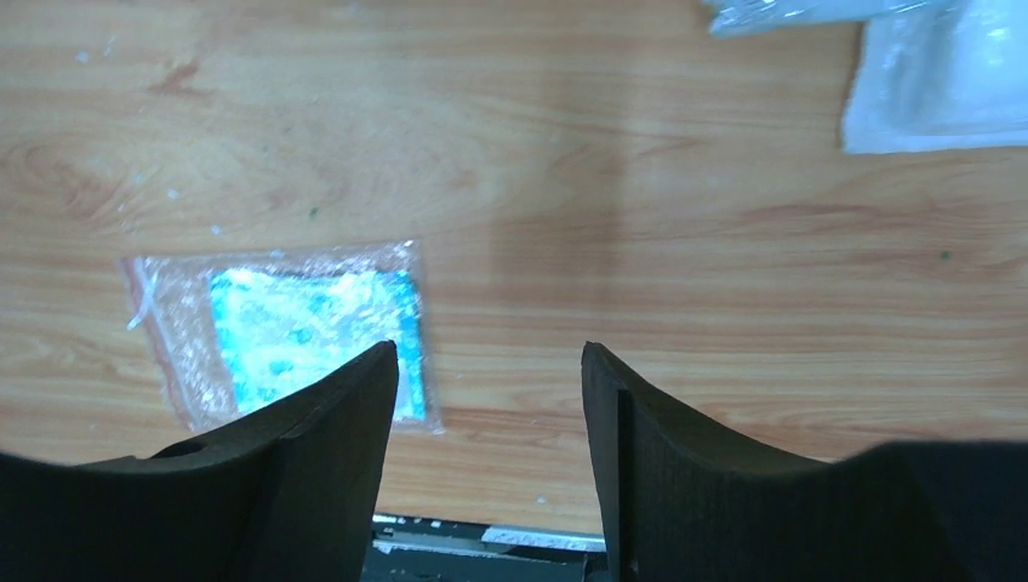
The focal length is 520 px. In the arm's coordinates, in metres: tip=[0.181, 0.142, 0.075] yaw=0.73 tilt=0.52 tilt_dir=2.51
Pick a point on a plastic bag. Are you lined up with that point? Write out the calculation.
Plastic bag: at (258, 318)
Going straight down, the gripper lands at: (512, 283)
Offset right in the image ≈ -0.109 m
Offset up in the image ≈ -0.019 m
Image right, in the arm's axes = (cos(yaw), sin(yaw)) = (cos(0.73), sin(0.73)) = (0.745, 0.667)
Image up, in the arm's axes = (-sin(yaw), cos(yaw)) = (-0.667, 0.745)
Move = offset right · image right + offset up · image up = -0.109 · (0.745, 0.667) + (-0.019) · (-0.667, 0.745) = (-0.069, -0.087) m
New position = tip + move = (0.181, 0.142) + (-0.069, -0.087) = (0.112, 0.055) m
Length of the move = √((-0.069)² + (-0.087)²) = 0.111 m
Lined up (within 0.02 m)? 0.111 ≥ 0.02, so no
